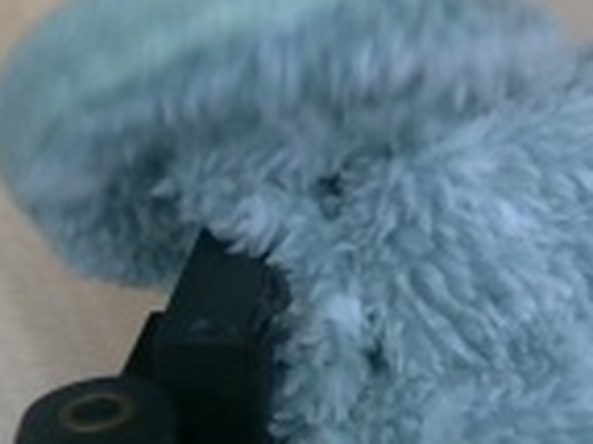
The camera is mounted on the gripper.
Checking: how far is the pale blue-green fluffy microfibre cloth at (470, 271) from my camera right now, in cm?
The depth is 7.9 cm.
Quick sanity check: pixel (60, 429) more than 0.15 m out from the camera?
no
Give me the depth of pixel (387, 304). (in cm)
Looks like 8.1 cm.
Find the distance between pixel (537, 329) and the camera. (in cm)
Around 7.8 cm.
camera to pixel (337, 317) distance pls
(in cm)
Pixel (337, 317) sits about 8.1 cm away.
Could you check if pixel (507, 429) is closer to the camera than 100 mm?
yes
